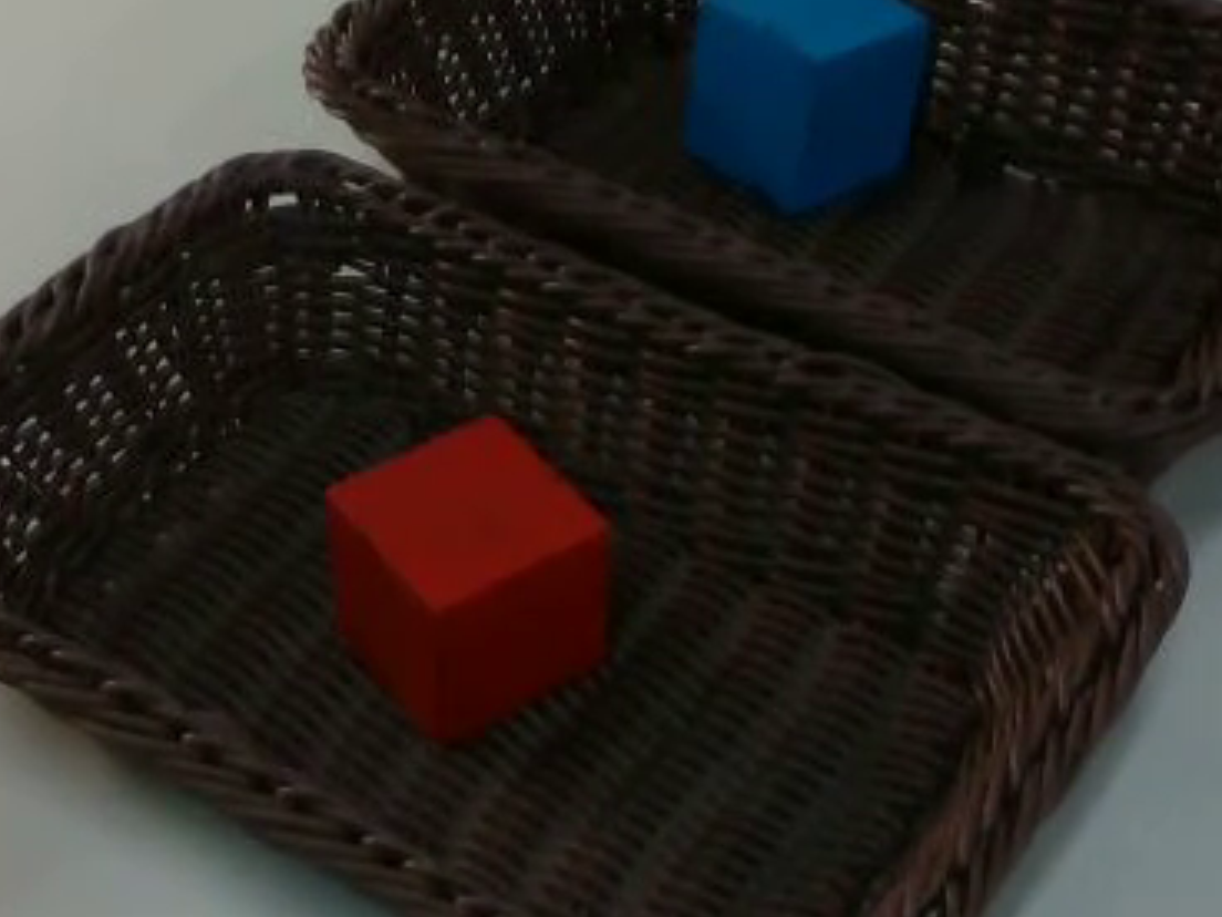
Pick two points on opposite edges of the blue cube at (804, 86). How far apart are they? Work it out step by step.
True size: about 6.8 cm
Opposite edges: (693, 68), (916, 106)
Size in pixels = sqrt((916 - 693)^2 + (106 - 68)^2) = 226 px
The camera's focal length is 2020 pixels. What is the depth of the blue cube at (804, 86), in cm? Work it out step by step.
Distance from the camera = focal length * true size / size in pixels = 2020 * 6.8 / 226 = 60.8 cm
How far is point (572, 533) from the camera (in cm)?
46.5
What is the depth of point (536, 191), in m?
0.540
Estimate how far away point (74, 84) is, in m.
0.707
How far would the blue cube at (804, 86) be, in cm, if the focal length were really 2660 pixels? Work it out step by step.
Distance from the camera = focal length * true size / size in pixels = 2660 * 6.8 / 226 = 80.0 cm
